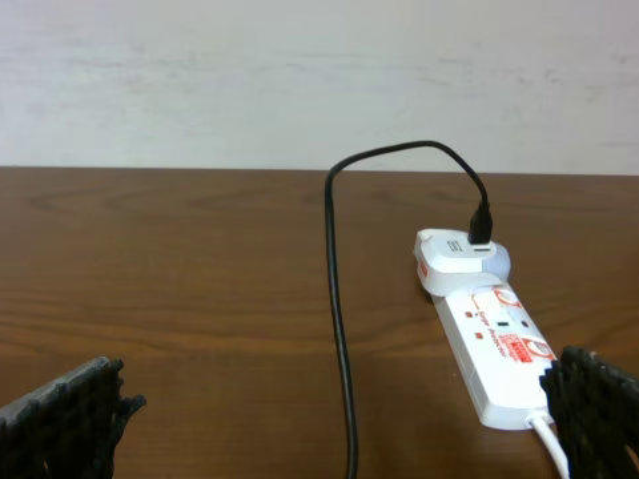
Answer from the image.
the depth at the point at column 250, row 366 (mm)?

I'd say 310 millimeters.

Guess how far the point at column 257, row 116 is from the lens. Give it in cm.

Looks like 58.2 centimeters.

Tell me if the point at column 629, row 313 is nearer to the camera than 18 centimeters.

no

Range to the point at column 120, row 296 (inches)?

The depth is 14.7 inches.

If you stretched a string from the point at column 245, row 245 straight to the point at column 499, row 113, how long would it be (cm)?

I'd say 40.1 centimeters.

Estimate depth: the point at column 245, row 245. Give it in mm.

Around 445 millimeters.

